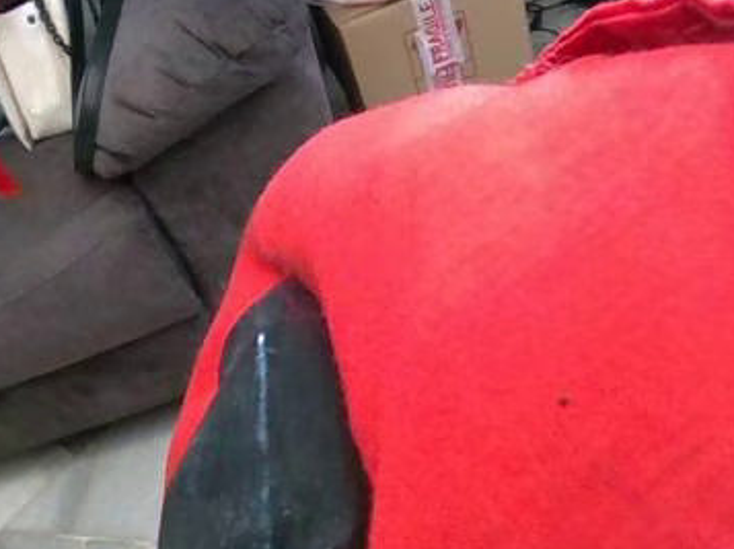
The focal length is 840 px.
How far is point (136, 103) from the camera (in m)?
0.810
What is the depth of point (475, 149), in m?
0.063
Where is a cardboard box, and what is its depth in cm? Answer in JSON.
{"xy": [397, 50], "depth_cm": 100.7}
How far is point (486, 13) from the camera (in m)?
0.989
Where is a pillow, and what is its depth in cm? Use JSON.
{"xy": [214, 15], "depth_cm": 77.9}
